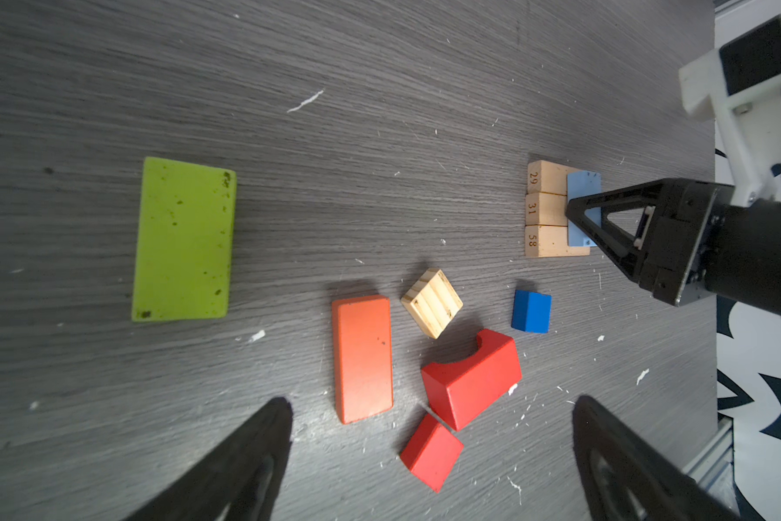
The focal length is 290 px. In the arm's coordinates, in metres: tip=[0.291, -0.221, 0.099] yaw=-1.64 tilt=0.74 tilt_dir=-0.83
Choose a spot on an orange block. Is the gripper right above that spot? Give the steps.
Orange block: at (361, 358)
Spot straight below the gripper: (353, 357)
Gap right in the picture ~ 0.005 m
Gap up in the picture ~ -0.002 m
Picture right, in the arm's axes = (cos(yaw), sin(yaw)) = (cos(-1.64), sin(-1.64)) = (-0.069, -0.998)
Picture up, in the arm's axes = (-sin(yaw), cos(yaw)) = (0.998, -0.069)
Move = gap right * picture right + gap up * picture up = 0.005 * (-0.069, -0.998) + (-0.002) * (0.998, -0.069) = (-0.002, -0.005) m
Goal = tip + move = (0.291, -0.221) + (-0.002, -0.005) = (0.289, -0.226) m
Distance to move = sqrt((-0.002)**2 + (-0.005)**2) = 0.005 m
Lined up (within 0.02 m)? 0.005 < 0.02, so yes
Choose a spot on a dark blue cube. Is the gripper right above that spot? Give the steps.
Dark blue cube: at (531, 311)
Spot straight below the gripper: (353, 357)
Gap right in the picture ~ 0.144 m
Gap up in the picture ~ 0.009 m
Picture right, in the arm's axes = (cos(yaw), sin(yaw)) = (cos(-1.64), sin(-1.64)) = (-0.069, -0.998)
Picture up, in the arm's axes = (-sin(yaw), cos(yaw)) = (0.998, -0.069)
Move = gap right * picture right + gap up * picture up = 0.144 * (-0.069, -0.998) + 0.009 * (0.998, -0.069) = (-0.001, -0.144) m
Goal = tip + move = (0.291, -0.221) + (-0.001, -0.144) = (0.290, -0.365) m
Distance to move = sqrt((-0.001)**2 + (-0.144)**2) = 0.144 m
Lined up (within 0.02 m)? 0.144 >= 0.02, so no
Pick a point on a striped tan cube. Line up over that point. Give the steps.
Striped tan cube: at (432, 302)
Spot straight below the gripper: (353, 357)
Gap right in the picture ~ 0.051 m
Gap up in the picture ~ 0.023 m
Picture right, in the arm's axes = (cos(yaw), sin(yaw)) = (cos(-1.64), sin(-1.64)) = (-0.069, -0.998)
Picture up, in the arm's axes = (-sin(yaw), cos(yaw)) = (0.998, -0.069)
Move = gap right * picture right + gap up * picture up = 0.051 * (-0.069, -0.998) + 0.023 * (0.998, -0.069) = (0.019, -0.052) m
Goal = tip + move = (0.291, -0.221) + (0.019, -0.052) = (0.310, -0.273) m
Distance to move = sqrt(0.019**2 + (-0.052)**2) = 0.055 m
Lined up before the move (within 0.02 m)? 0.055 >= 0.02, so no
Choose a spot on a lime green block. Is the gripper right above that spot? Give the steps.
Lime green block: at (183, 238)
Spot straight below the gripper: (353, 357)
Gap right in the picture ~ -0.071 m
Gap up in the picture ~ 0.055 m
Picture right, in the arm's axes = (cos(yaw), sin(yaw)) = (cos(-1.64), sin(-1.64)) = (-0.069, -0.998)
Picture up, in the arm's axes = (-sin(yaw), cos(yaw)) = (0.998, -0.069)
Move = gap right * picture right + gap up * picture up = -0.071 * (-0.069, -0.998) + 0.055 * (0.998, -0.069) = (0.060, 0.067) m
Goal = tip + move = (0.291, -0.221) + (0.060, 0.067) = (0.351, -0.154) m
Distance to move = sqrt(0.060**2 + 0.067**2) = 0.090 m
Lined up (within 0.02 m)? 0.090 >= 0.02, so no
